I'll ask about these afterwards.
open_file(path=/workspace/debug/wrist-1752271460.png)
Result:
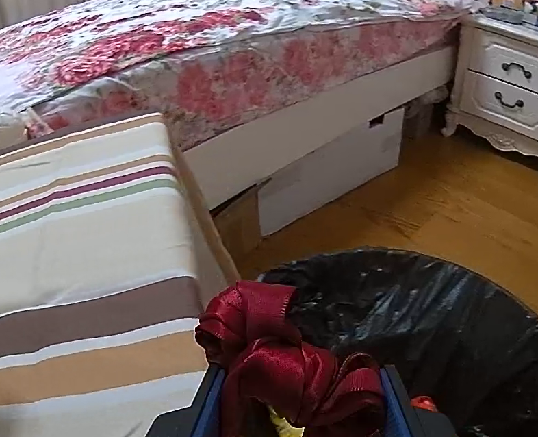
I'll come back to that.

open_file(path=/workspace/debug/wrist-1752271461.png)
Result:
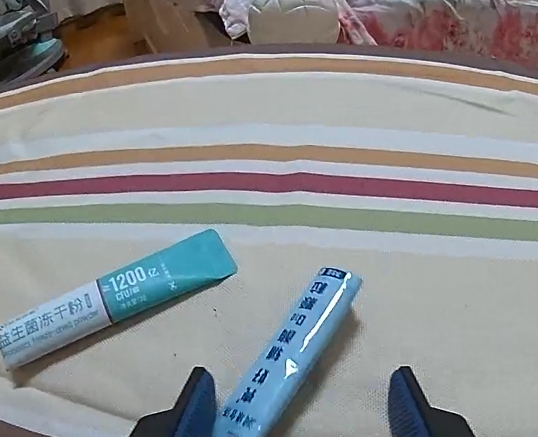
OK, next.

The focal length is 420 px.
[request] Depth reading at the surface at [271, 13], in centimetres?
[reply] 36.7 cm
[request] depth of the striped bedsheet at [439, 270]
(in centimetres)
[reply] 14.4 cm
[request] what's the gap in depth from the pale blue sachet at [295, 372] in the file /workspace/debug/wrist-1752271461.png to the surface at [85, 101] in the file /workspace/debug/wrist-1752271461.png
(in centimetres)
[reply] 14.9 cm
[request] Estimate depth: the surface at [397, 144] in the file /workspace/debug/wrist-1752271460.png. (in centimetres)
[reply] 145.7 cm
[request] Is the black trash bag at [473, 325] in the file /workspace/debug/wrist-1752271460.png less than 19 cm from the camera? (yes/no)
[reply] No
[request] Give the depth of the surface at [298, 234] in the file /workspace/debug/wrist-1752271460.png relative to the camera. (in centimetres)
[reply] 123.2 cm
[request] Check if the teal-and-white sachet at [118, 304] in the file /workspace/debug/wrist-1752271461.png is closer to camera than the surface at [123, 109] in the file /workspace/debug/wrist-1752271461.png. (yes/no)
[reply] Yes
